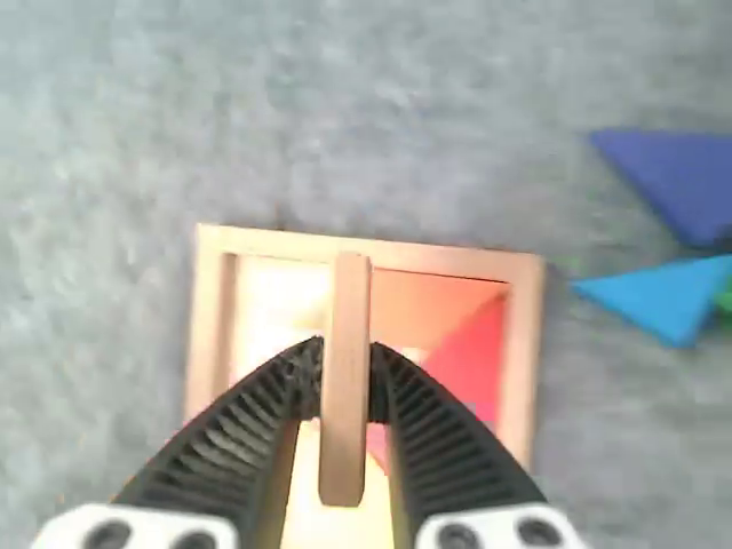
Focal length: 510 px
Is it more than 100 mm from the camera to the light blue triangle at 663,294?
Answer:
Yes
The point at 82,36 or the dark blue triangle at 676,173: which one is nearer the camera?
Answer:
It looks like the dark blue triangle at 676,173 is nearer.
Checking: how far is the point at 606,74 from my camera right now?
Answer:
Roughly 171 mm from the viewpoint.
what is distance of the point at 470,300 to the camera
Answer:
The camera is 171 mm from the point at 470,300.
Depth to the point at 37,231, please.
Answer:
I'd say 216 mm.
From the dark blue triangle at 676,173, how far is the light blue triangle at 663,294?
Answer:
Estimated: 37 mm.
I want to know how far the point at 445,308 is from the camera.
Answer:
Somewhere near 173 mm.
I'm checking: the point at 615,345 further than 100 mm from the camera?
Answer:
Yes
